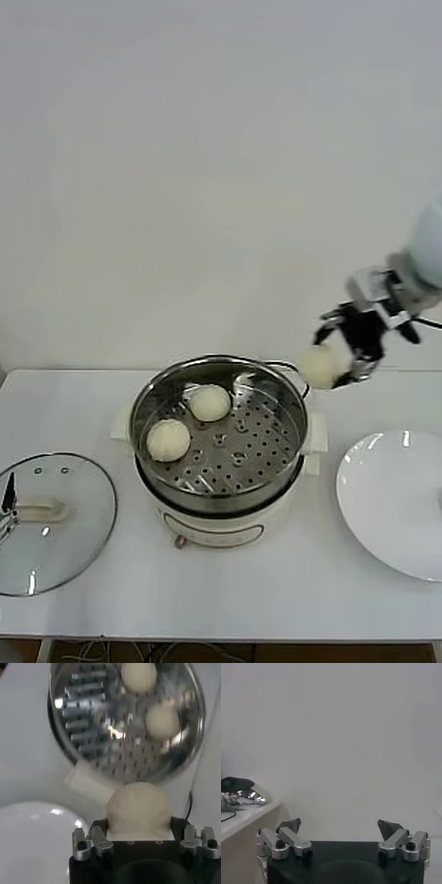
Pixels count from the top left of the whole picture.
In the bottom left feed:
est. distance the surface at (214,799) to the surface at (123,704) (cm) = 35.5
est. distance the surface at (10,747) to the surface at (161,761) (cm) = 34.4
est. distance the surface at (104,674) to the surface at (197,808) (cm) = 44.1
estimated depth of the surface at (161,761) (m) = 0.424
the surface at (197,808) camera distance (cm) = 56.7
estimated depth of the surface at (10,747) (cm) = 47.8
